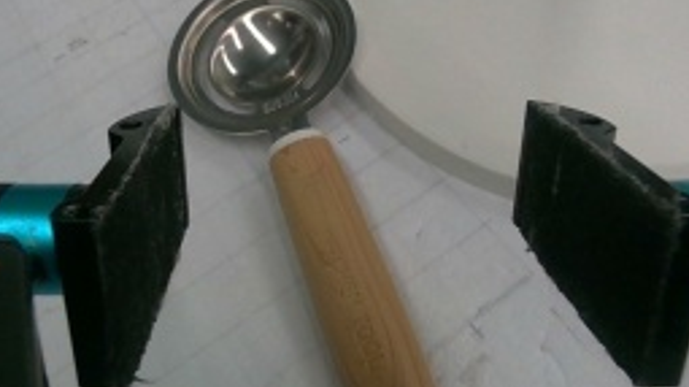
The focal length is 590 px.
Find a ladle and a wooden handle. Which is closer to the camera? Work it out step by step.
Ladle: pixel (266, 39), depth ~ 22.4 cm
Wooden handle: pixel (376, 355), depth ~ 15.0 cm
Compare the depths: 15.0 < 22.4
Closer: wooden handle
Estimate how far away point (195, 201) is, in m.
0.202
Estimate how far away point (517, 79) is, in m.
0.196
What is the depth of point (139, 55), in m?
0.244
